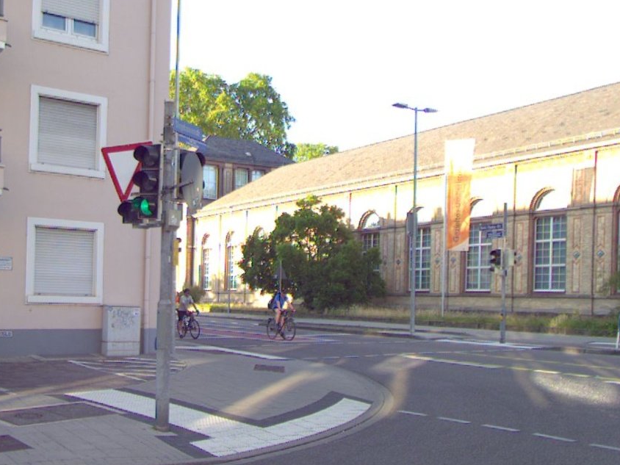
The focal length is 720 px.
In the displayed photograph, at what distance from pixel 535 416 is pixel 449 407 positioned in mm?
1112

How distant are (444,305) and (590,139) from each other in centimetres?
1133

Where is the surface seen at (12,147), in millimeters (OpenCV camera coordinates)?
(-6070, -1719, 14205)

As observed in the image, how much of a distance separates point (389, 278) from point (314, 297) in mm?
6279

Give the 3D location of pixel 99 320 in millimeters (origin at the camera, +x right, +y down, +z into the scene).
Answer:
(-4551, 1825, 15138)

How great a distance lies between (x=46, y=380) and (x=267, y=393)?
11.1 ft

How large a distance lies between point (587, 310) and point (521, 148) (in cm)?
1262

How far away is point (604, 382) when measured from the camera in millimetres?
14254

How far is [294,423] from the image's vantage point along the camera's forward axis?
881cm

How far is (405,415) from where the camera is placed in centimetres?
998

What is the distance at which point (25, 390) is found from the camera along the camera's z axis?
363 inches

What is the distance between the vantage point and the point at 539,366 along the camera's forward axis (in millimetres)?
16783

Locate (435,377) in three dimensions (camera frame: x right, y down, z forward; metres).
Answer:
(2.33, 2.66, 14.32)

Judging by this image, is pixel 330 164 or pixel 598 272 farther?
pixel 330 164

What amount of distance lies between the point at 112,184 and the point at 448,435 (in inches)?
190

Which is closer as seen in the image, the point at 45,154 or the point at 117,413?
the point at 117,413

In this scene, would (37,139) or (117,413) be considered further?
(37,139)

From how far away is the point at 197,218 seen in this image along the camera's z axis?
7703cm

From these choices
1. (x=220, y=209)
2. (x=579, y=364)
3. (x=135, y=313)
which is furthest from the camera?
(x=220, y=209)

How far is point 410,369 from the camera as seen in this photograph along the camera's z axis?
1566cm

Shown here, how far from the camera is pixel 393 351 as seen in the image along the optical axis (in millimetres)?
19595

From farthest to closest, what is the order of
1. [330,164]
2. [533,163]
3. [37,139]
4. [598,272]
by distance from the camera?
[330,164]
[533,163]
[598,272]
[37,139]

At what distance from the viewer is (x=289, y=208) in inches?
2207
